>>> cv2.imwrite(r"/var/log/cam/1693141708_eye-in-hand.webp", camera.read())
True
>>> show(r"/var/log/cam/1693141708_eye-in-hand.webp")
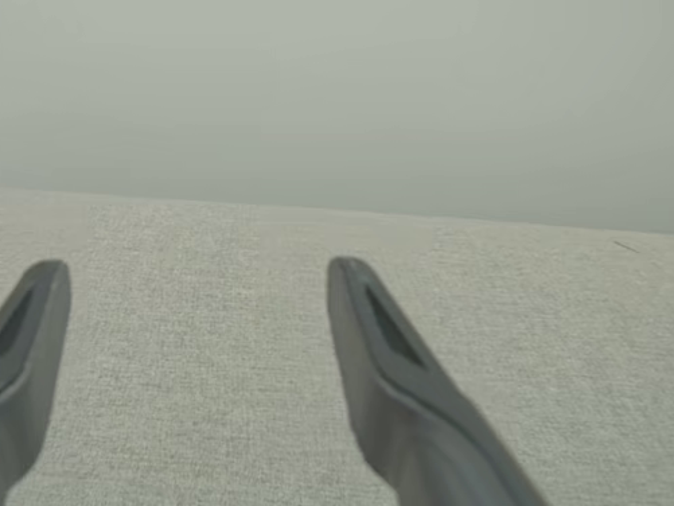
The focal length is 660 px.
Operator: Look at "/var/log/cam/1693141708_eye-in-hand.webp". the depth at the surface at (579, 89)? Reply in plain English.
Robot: Approximately 68.5 centimetres.
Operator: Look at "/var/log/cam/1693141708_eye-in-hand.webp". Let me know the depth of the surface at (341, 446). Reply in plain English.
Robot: The depth is 28.7 centimetres.
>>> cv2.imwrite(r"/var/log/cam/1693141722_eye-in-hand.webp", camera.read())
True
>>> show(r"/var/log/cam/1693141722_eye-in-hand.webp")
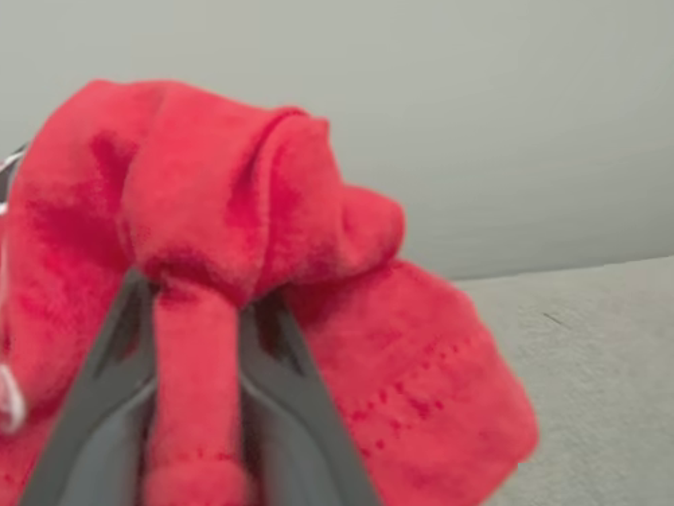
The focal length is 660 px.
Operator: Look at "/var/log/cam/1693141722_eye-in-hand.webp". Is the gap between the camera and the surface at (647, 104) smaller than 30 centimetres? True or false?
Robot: False.
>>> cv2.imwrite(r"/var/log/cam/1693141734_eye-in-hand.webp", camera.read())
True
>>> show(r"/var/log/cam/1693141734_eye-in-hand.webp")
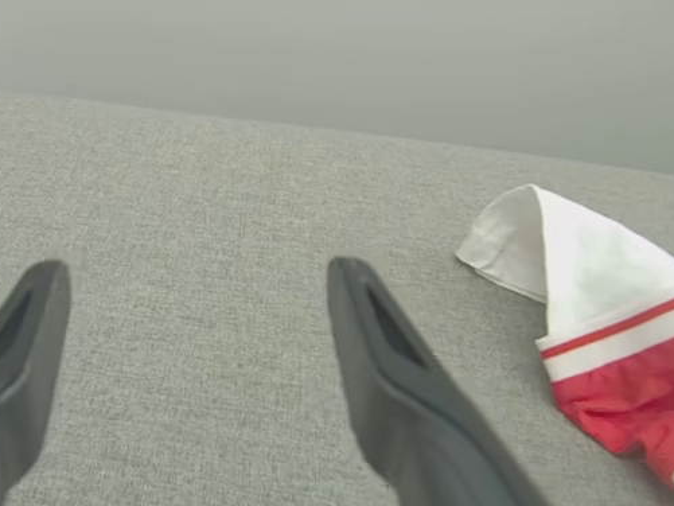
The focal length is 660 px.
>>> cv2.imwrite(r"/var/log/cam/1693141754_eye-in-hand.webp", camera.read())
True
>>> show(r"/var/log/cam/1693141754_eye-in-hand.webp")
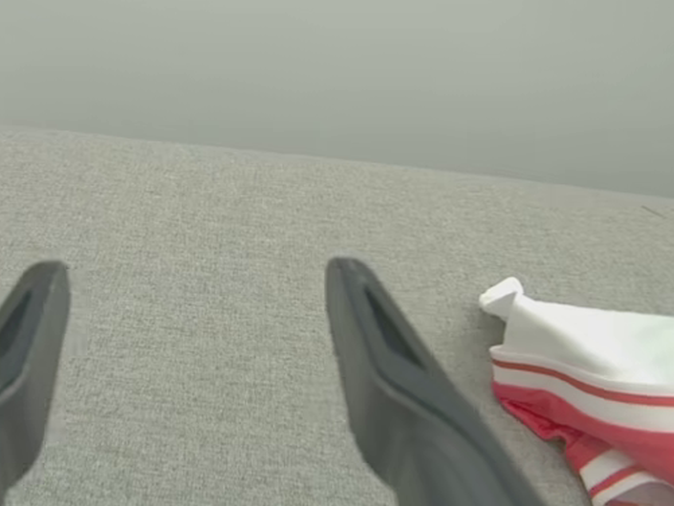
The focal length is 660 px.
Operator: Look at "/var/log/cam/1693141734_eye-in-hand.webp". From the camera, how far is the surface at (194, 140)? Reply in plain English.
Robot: The depth is 39.0 centimetres.
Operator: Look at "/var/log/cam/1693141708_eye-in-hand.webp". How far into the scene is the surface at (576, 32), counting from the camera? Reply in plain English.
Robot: Roughly 65.4 centimetres from the viewpoint.
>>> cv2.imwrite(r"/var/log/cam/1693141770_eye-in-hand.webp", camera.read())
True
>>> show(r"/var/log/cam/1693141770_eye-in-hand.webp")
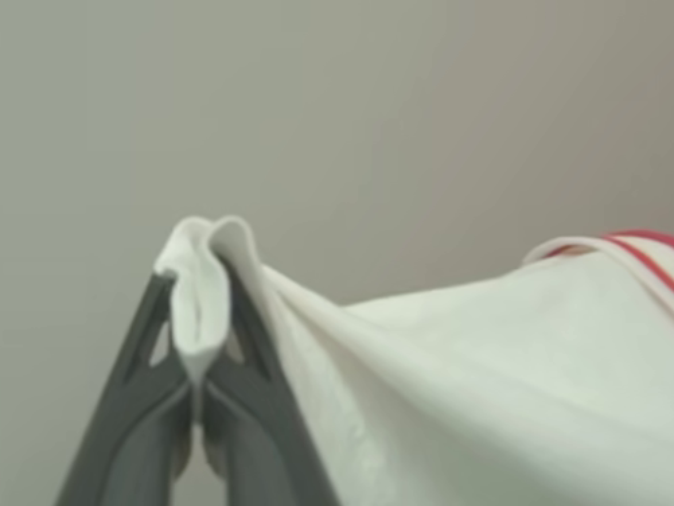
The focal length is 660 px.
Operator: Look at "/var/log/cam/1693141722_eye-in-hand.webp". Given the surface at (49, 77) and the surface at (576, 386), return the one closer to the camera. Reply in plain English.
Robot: Closer: the surface at (576, 386)
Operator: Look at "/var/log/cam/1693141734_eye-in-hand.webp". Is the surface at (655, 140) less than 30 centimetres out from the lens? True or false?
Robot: False.
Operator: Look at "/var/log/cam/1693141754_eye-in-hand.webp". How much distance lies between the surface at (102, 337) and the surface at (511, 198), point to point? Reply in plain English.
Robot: Roughly 29.8 centimetres.
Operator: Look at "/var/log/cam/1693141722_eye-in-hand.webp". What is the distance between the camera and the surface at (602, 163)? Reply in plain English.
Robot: Approximately 70.5 centimetres.
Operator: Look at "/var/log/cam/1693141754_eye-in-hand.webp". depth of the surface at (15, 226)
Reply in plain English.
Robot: Looks like 33.0 centimetres.
